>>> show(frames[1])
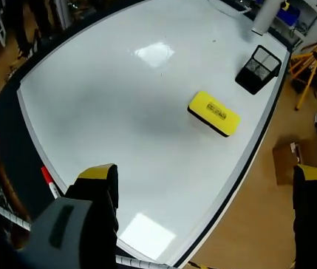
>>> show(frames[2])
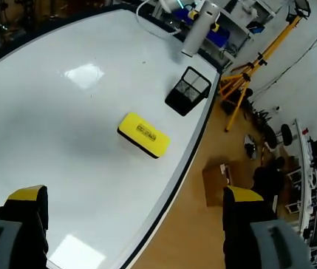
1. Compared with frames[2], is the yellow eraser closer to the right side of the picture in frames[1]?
yes
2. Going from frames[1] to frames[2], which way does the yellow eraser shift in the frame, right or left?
left
